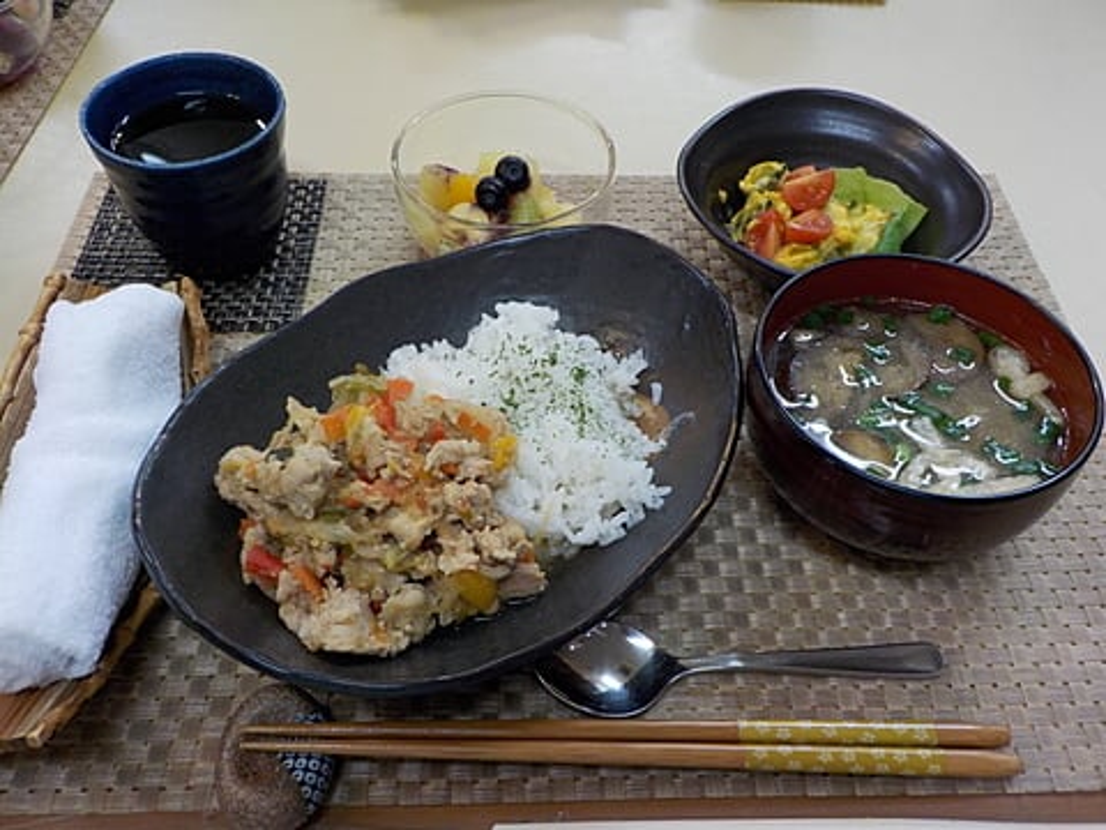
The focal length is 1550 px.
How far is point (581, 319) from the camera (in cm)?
59.3
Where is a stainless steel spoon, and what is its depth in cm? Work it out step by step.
Location: (648, 667)
Opposite edges: (538, 672), (943, 658)
Span in the image = sqrt((943 - 538)**2 + (672 - 658)**2) = 405 px
True span ~ 13.0 cm
Depth = focal length * true span / span in the image = 1550 * 13.0 / 405 = 49.8 cm
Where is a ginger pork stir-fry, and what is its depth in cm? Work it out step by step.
Location: (381, 517)
Opposite edges: (220, 492), (526, 536)
Span in the image = sqrt((526 - 220)**2 + (536 - 492)**2) = 309 px
True span ~ 9.8 cm
Depth = focal length * true span / span in the image = 1550 * 9.8 / 309 = 49.2 cm
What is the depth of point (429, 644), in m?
0.489
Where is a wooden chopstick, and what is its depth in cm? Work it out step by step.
Location: (641, 748)
Opposite edges: (240, 741), (1014, 761)
Span in the image = sqrt((1014 - 240)**2 + (761 - 741)**2) = 774 px
True span ~ 23.6 cm
Depth = focal length * true span / span in the image = 1550 * 23.6 / 774 = 47.3 cm
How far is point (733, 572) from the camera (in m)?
0.532
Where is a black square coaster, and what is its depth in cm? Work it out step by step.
Location: (222, 296)
Opposite edges: (77, 259), (309, 266)
Span in the image = sqrt((309 - 77)**2 + (266 - 259)**2) = 232 px
True span ~ 9.5 cm
Depth = focal length * true span / span in the image = 1550 * 9.5 / 232 = 63.5 cm
